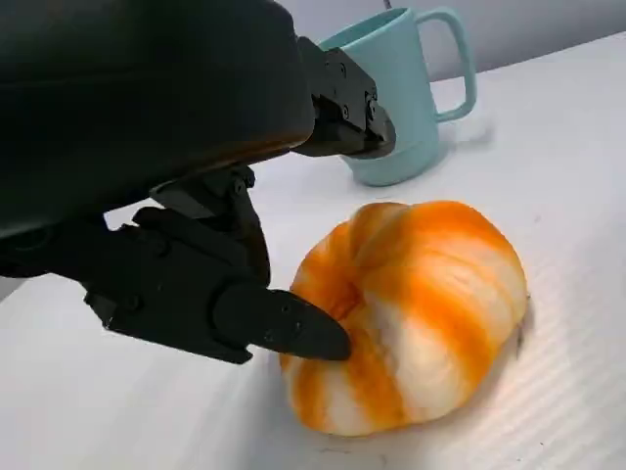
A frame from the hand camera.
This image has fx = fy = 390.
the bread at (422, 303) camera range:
119 millimetres.
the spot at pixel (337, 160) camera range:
356 millimetres.
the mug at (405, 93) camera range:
237 millimetres.
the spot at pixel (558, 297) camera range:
151 millimetres.
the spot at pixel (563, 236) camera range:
176 millimetres.
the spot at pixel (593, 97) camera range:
262 millimetres.
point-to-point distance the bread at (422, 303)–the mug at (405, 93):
162 millimetres.
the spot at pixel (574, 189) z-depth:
198 millimetres.
